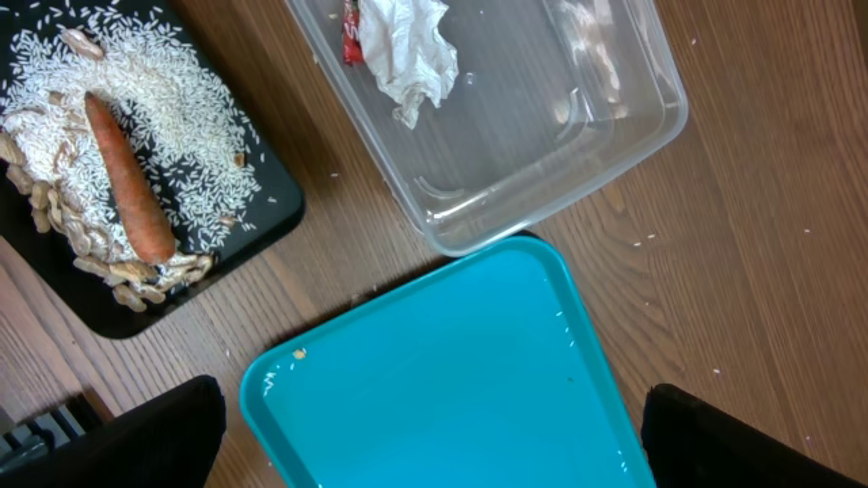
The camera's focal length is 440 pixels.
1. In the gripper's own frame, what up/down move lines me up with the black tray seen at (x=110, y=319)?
Move 12.7 cm down.
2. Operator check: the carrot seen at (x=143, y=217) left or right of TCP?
I'm going with left.
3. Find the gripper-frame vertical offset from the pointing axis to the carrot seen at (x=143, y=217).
In the gripper's frame, the vertical correction needed to align with the carrot seen at (x=143, y=217) is 4.7 cm down.
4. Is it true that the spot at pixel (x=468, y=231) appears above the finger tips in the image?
Yes.
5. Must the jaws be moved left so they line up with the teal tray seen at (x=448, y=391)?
No.
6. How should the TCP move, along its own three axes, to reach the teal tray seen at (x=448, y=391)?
You'd move 1.1 cm right, 22.2 cm down and 23.0 cm forward.
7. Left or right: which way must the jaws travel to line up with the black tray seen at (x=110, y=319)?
Hmm, left.
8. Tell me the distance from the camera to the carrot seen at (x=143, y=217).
That's 31.1 cm.
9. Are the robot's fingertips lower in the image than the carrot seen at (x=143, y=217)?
Yes.
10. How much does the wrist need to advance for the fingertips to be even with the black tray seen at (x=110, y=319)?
20.5 cm forward.
